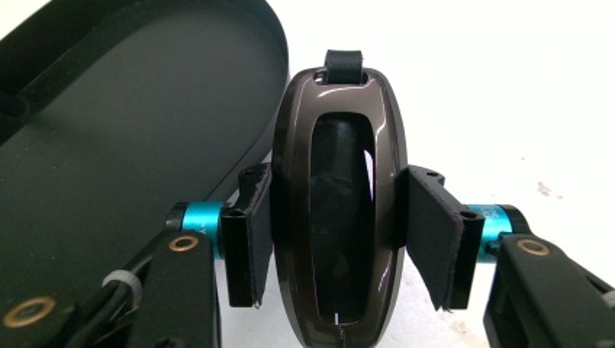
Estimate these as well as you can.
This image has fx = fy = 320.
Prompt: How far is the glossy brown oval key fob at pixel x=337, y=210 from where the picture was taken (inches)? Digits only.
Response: 3.3

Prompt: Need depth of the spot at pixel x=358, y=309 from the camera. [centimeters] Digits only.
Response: 8.7

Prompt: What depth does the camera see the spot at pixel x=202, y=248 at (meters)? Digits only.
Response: 0.066

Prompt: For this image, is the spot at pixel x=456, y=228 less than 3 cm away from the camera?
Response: no

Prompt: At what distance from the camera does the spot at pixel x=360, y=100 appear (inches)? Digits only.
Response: 3.3

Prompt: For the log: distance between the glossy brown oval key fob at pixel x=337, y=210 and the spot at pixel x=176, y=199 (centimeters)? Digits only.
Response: 13.5

